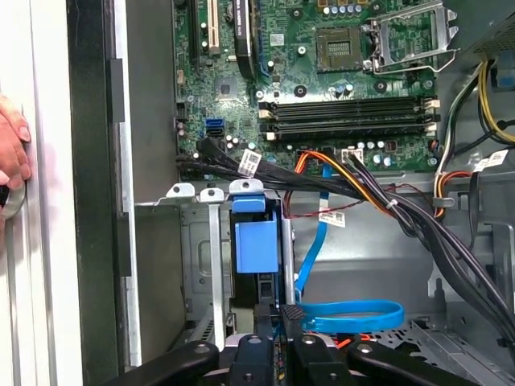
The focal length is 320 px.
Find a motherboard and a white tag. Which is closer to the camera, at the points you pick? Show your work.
Motherboard: at (282, 78), depth ~ 30.5 cm
White tag: at (251, 158), depth ~ 23.2 cm
Comparison: 23.2 < 30.5
Closer: white tag
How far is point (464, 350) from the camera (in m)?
0.26
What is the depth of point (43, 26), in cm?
33.9
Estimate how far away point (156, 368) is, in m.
0.10
